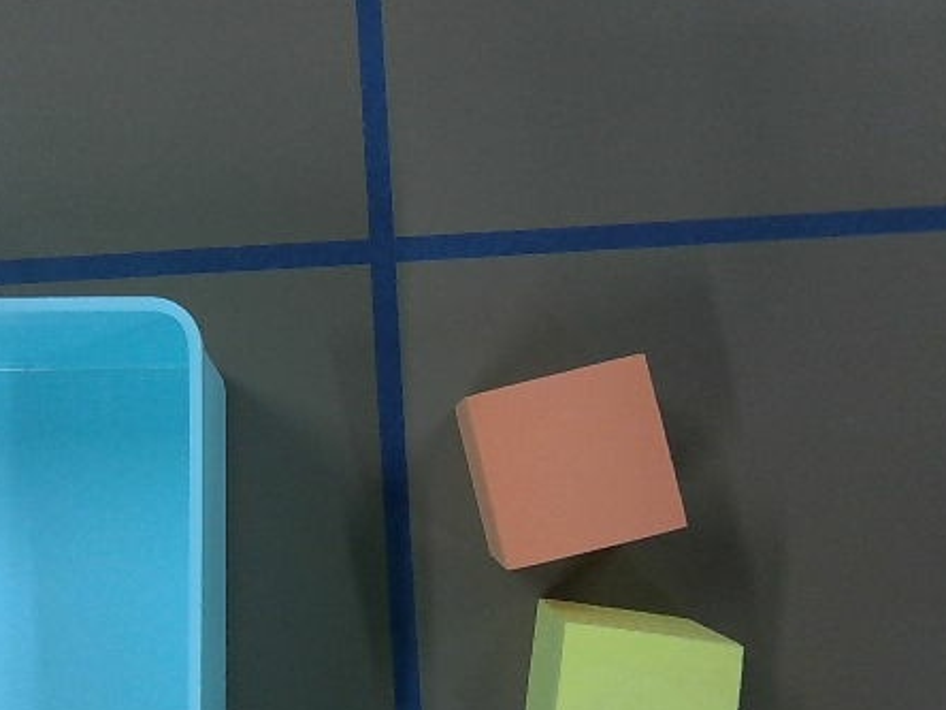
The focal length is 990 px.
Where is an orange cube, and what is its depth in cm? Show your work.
Location: (567, 453)
Edge pixels: (549, 375), (591, 549)
Apparent size = sqrt((591 - 549)^2 + (549 - 375)^2) = 179 px
Actual size: about 6.0 cm
Depth = focal length * actual size / apparent size = 990 * 6.0 / 179 = 33.2 cm
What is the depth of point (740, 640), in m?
0.39
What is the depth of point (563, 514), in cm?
33.4
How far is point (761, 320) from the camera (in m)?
0.39
